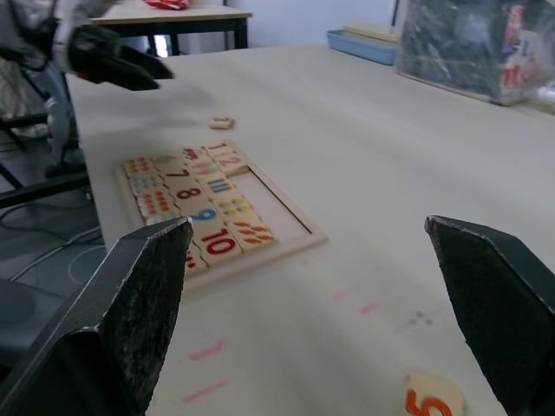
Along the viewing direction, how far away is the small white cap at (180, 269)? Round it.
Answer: Not in this picture
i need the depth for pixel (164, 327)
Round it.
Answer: 3 inches
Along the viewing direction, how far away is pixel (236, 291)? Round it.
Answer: 8 inches
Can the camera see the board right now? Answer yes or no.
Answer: Yes
